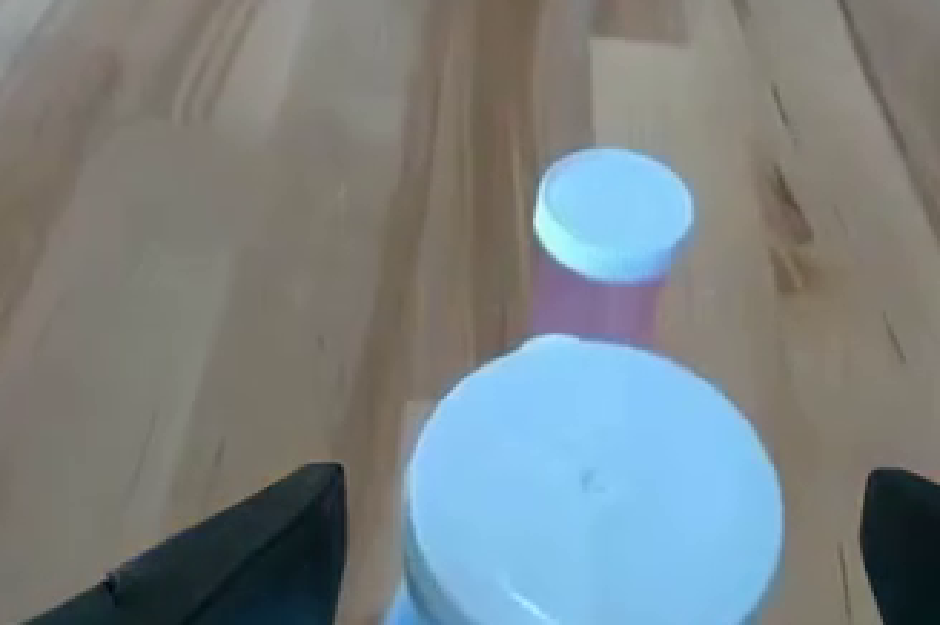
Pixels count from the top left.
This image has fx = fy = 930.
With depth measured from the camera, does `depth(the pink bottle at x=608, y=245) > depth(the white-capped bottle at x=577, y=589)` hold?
yes

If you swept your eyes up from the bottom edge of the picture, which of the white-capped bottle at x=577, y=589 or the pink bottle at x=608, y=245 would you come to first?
the white-capped bottle

